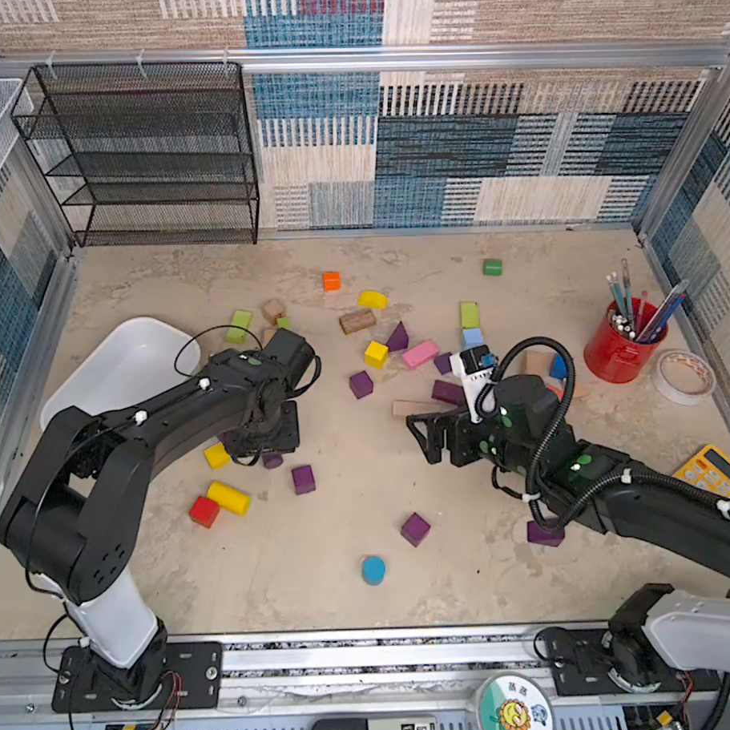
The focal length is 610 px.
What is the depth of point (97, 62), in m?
0.939
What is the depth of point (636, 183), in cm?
120.1
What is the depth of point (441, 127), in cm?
109.1
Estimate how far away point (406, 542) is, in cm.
84.9
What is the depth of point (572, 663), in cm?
75.1
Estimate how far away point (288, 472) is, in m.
0.902
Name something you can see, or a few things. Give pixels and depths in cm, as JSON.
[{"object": "purple cube near yellow", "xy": [304, 481], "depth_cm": 89.2}, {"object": "purple cube", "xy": [413, 529], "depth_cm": 84.6}, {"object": "blue round disc block", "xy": [373, 569], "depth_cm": 82.2}, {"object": "dark wood grain block", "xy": [356, 320], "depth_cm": 108.6}, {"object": "pink rectangular block", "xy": [421, 353], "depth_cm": 103.8}, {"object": "tape roll", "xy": [682, 377], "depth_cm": 101.7}]
